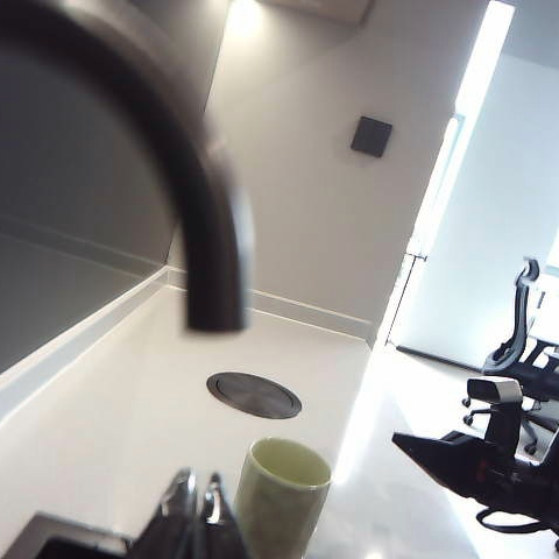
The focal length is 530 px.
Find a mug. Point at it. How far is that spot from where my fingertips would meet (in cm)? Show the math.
Where the fingertips would meet: at (201, 492), depth ≈ 9.5 cm
Mug: at (264, 518), depth ≈ 49.5 cm
Ahead = object depth − fingertip depth = 49.5 − 9.5 = 40.0 cm
Right of the fingertips ≈ 2.0 cm
Down from the fingertips ≈ 18.4 cm
Distance = √(ahead² + right² + down²) = √(40.0² + 2.0² + 18.4²) = 44.1 cm
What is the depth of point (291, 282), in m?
1.382
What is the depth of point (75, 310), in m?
0.837
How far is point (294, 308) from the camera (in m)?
1.389
